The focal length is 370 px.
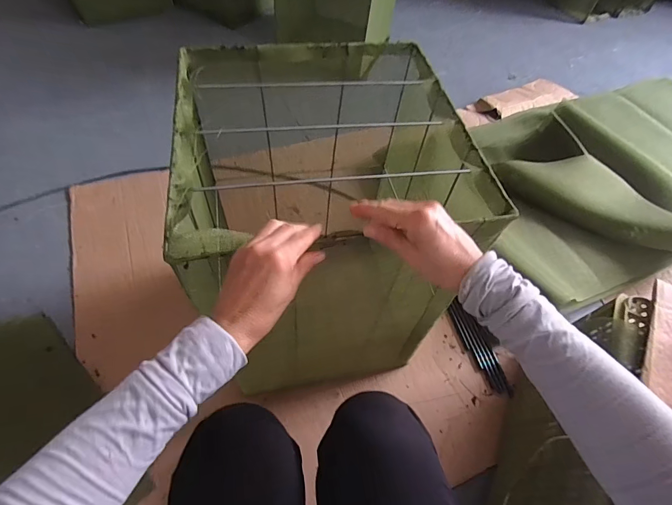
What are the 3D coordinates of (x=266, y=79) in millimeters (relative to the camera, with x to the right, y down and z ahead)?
(-121, -302, 638)

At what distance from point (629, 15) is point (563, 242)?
192.2 cm

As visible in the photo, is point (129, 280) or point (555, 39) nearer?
point (129, 280)

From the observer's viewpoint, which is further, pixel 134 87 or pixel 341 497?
pixel 134 87

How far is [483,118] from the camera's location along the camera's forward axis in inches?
58.16

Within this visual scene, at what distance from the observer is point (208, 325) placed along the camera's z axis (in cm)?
31.8

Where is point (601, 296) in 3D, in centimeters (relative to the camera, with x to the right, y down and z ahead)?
(73.3, 12.0, 101.2)

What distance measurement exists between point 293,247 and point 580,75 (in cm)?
202.3

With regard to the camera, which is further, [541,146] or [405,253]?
[541,146]

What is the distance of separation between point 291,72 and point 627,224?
3.431 ft

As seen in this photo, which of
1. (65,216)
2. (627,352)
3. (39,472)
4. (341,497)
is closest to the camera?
(39,472)

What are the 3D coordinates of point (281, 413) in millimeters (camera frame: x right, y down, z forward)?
(-122, 358, 817)

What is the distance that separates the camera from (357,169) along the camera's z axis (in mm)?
1274

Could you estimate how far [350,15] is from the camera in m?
1.401

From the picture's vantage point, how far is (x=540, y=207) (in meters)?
1.161

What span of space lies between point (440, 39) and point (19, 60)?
76.58 inches

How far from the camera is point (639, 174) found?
3.947ft

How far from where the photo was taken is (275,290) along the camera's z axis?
1.094 feet

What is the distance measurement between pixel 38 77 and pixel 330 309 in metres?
1.586

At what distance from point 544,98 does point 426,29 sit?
77.3cm

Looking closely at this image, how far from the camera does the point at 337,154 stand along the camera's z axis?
1.258m

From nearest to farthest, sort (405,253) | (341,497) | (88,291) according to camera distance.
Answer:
(405,253)
(341,497)
(88,291)

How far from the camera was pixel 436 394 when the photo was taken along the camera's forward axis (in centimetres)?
86.9
